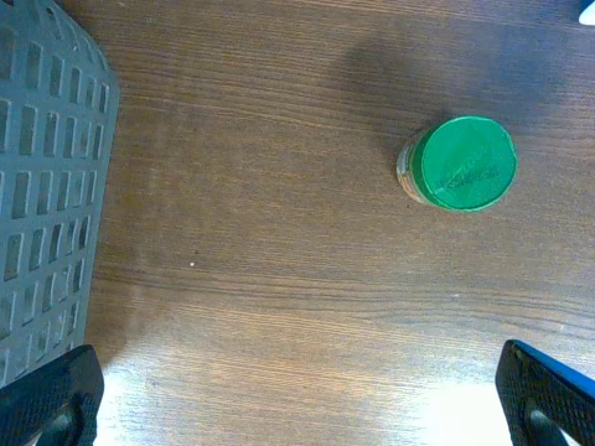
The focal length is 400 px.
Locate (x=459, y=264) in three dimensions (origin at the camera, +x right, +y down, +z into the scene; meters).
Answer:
(0.148, 0.038, 0.366)

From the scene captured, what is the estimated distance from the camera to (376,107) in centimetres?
35.5

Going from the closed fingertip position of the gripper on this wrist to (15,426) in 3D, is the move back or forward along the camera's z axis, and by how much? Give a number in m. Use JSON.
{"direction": "back", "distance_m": 0.027}

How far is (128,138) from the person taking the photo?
14.38 inches

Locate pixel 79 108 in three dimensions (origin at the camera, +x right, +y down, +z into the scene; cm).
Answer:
(-15.6, -8.2, 28.9)

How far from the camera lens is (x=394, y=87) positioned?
0.353 m

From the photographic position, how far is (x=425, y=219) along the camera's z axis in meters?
0.363

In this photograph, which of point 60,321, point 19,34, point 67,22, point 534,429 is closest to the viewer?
point 534,429

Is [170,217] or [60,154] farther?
[170,217]

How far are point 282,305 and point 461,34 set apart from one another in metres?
0.289

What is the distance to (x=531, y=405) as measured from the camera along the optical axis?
0.081 metres

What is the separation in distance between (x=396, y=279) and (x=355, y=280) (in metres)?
0.038

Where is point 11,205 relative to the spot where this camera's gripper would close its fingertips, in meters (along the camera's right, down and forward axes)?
(-0.165, -0.044, 0.137)

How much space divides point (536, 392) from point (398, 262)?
292 mm

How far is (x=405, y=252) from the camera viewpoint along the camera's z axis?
366 mm

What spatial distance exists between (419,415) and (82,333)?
0.330 meters

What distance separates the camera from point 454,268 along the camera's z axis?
36.6cm

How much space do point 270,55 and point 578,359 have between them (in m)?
0.399

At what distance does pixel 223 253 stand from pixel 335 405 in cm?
18.0

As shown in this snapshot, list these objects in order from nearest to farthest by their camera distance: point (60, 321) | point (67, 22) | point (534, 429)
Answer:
point (534, 429), point (67, 22), point (60, 321)

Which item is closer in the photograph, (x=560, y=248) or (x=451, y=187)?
(x=451, y=187)

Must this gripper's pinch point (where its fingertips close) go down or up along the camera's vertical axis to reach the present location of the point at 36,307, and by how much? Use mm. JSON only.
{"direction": "down", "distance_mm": 26}

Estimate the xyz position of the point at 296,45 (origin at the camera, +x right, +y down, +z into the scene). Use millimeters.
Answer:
(0, -156, 352)

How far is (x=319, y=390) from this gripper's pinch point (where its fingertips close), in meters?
0.314

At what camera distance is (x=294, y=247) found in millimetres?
369

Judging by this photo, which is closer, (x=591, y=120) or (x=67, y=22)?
(x=67, y=22)

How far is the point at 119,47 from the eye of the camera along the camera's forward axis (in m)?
0.358
